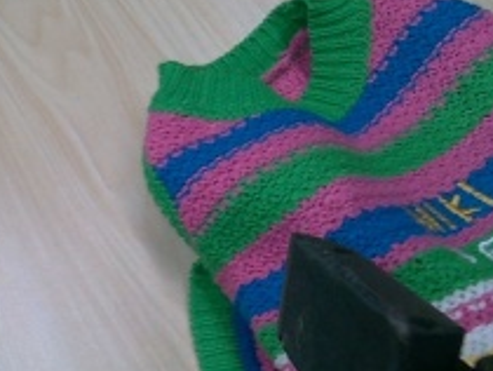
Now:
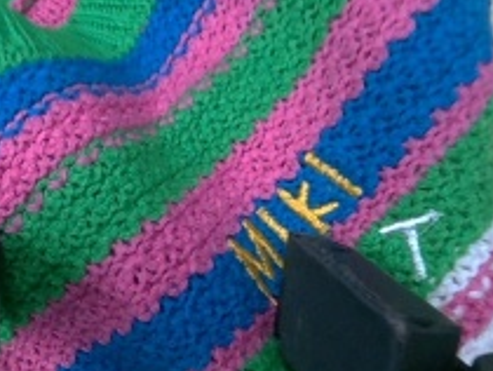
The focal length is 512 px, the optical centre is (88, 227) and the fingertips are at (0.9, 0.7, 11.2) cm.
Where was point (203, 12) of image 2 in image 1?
[393, 103]
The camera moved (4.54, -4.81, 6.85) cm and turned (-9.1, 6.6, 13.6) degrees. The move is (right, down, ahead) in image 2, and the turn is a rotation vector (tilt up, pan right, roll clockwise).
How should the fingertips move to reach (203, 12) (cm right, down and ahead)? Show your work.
Same point in image 1: (393, 103)
Lens distortion: small
Corrected for the turn = (393, 103) rotated by (9.1, -6.6, -13.6) degrees = (288, -40)
Disparity in x = 288 - 203 = 85 px
Pixels from centre = 288 - 88 = 200 px
Depth = (focal length * move right - pixels from centre * move ahead) / disparity = (512 * 4.54 - 200 * 6.85) / 85 = (2324.48 - 1370) / 85 = 954.48 / 85 = 11.2 cm
Right of the camera = (x - centre x) * depth / focal length = (203 - 88) * 11.2 / 512 = 2.5 cm
Down from the camera = (y - centre y) * depth / focal length = (12 - 227) * 11.2 / 512 = -4.7 cm
Offset = (right, down, depth) - fingertips = (2.5, -4.7, 11.2) - (0.9, 0.7, 11.2) = (1.6, -5.4, 0.0) cm
Between the fingers? no
